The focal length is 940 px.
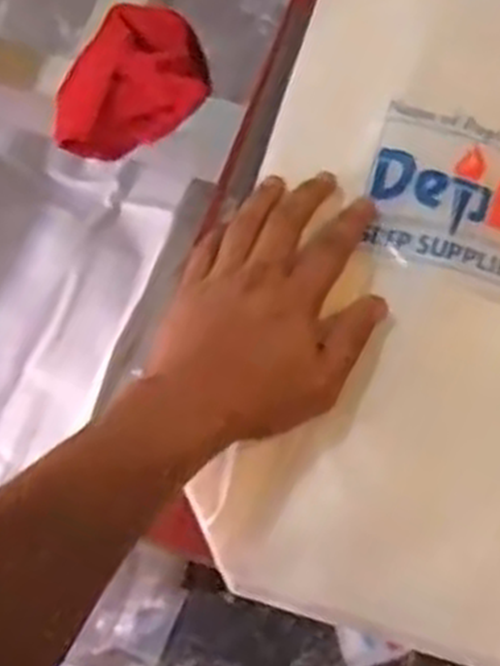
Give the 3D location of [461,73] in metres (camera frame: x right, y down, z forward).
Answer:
(0.134, -0.165, 0.588)

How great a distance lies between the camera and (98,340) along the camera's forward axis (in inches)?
39.17

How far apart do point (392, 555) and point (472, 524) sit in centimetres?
5.0

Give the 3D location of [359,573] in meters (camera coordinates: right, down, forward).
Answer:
(0.062, 0.136, 0.528)

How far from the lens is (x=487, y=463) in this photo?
530 millimetres

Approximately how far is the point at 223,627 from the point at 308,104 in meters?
0.950

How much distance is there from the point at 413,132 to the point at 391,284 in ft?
0.336

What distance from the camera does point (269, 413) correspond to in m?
0.505

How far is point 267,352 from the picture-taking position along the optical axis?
0.511 metres

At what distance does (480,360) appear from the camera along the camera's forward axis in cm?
53.8

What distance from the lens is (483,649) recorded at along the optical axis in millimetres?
507

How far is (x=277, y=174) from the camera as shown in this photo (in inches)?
23.08

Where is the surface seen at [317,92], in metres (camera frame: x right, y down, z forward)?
(0.044, -0.152, 0.598)

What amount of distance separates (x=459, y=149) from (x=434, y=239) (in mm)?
62

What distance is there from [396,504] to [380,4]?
317 millimetres

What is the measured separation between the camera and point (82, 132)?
0.740 m

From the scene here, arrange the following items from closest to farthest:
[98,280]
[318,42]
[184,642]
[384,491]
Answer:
[384,491], [318,42], [98,280], [184,642]

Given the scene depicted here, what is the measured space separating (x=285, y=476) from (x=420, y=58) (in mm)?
275

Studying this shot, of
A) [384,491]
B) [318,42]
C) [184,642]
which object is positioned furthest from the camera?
[184,642]

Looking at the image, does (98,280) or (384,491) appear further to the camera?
(98,280)

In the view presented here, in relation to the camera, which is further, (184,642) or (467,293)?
(184,642)

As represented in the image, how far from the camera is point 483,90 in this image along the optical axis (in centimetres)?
58.4

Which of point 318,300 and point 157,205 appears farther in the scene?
point 157,205
